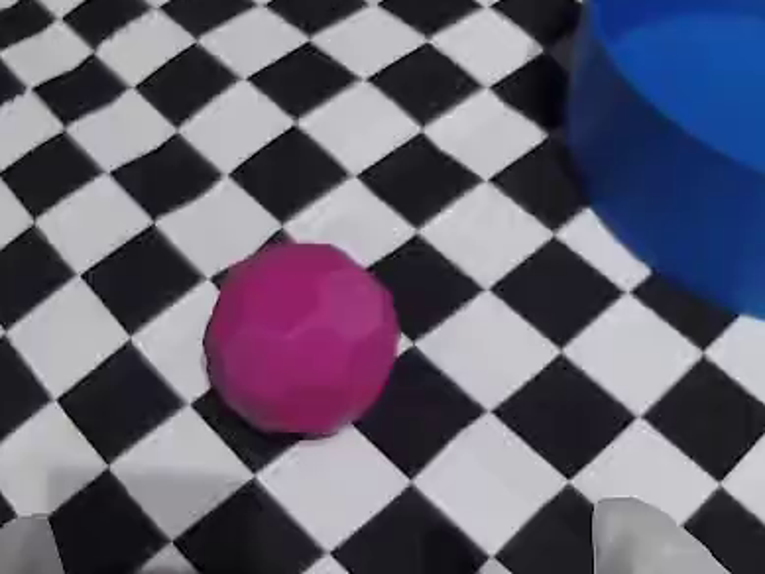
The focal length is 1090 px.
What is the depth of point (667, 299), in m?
0.22
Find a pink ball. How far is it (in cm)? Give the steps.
Position in the image: (303, 325)
Edge pixels: (205, 339), (396, 339)
Size in the image = 396 - 205 = 191 px
Real size ≈ 3.3 cm
Depth = focal length · real size / size in the image = 1090 · 3.3 / 191 = 18.8 cm
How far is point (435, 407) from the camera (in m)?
0.20
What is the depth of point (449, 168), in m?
0.23
